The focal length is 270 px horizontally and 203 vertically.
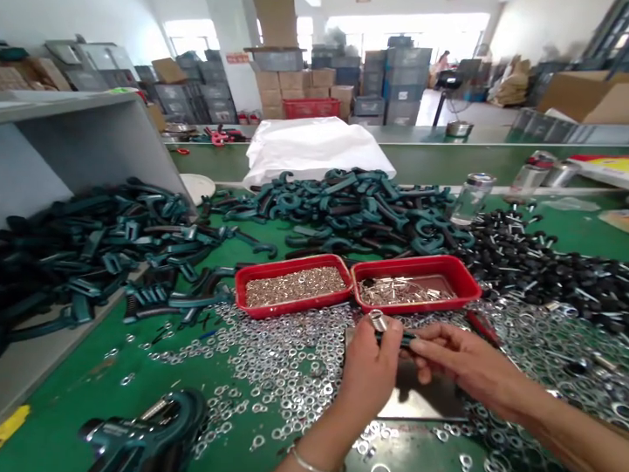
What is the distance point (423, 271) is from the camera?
1.683 feet

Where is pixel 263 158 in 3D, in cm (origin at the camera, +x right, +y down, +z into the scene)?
(-14.4, -29.3, 79.0)

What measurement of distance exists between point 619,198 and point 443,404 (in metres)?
1.100

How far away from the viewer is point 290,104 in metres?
3.268

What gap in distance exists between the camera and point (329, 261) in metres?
0.552

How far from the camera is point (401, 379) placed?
0.360m

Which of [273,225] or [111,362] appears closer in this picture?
[111,362]

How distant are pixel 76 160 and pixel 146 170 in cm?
14.7

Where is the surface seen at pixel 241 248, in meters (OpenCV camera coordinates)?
(-0.178, 0.040, 0.679)

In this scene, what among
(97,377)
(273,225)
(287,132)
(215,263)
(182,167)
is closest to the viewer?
(97,377)

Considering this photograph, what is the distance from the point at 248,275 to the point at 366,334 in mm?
291

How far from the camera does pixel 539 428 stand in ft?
0.753

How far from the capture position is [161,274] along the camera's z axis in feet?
1.958

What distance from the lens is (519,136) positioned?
1.729 m

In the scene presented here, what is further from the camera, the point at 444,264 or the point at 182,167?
the point at 182,167

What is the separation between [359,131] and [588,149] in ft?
4.024

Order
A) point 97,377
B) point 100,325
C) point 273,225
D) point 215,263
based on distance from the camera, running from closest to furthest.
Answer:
point 97,377
point 100,325
point 215,263
point 273,225

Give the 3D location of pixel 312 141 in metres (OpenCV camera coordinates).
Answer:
(-0.005, -0.399, 0.862)

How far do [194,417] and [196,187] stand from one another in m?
0.910

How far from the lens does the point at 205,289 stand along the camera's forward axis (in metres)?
0.540

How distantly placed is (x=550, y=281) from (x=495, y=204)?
428mm

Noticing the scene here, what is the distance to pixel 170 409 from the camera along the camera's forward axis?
329 millimetres

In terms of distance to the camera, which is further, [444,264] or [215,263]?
[215,263]
